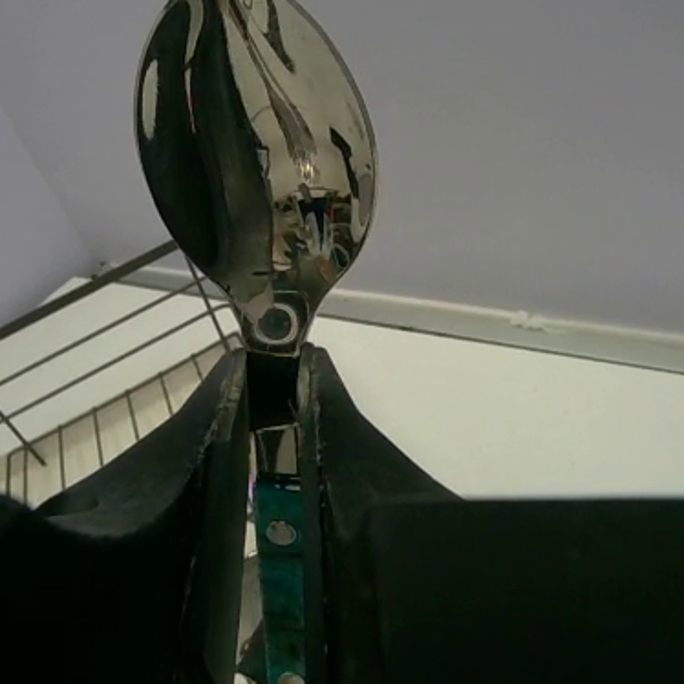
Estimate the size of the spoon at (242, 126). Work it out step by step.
Physical size ~ 5.5 cm
Endpoints: (164, 9), (342, 275)
Size in the image = sqrt((342 - 164)**2 + (275 - 9)**2) = 320 px
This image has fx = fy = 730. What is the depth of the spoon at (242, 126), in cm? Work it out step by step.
Depth = focal length * physical size / size in the image = 730 * 5.5 / 320 = 12.5 cm
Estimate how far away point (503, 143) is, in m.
0.486
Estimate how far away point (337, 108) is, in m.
0.121
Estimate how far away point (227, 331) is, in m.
0.681
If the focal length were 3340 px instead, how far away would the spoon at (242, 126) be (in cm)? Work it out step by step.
Depth = focal length * physical size / size in the image = 3340 * 5.5 / 320 = 57.4 cm
